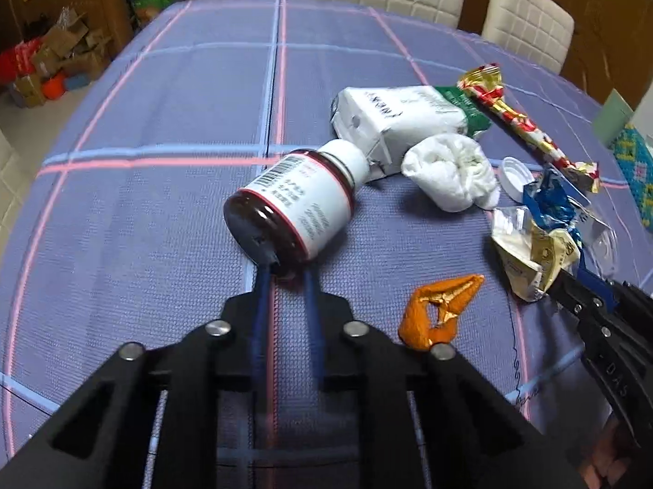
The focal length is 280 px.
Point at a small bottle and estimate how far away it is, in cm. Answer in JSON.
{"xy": [284, 216], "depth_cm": 10.4}
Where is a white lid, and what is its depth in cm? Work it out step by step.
Pixel: (346, 152)
Opposite edges: (329, 140), (367, 179)
Size in pixels = sqrt((367 - 329)**2 + (179 - 140)**2) = 54 px
Actual size ~ 2.7 cm
Distance = focal length * actual size / size in pixels = 280 * 2.7 / 54 = 14.0 cm
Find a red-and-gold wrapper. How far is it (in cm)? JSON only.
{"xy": [481, 84], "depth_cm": 23.2}
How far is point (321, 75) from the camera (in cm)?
23.5
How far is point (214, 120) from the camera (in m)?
0.194
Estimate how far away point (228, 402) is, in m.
0.100
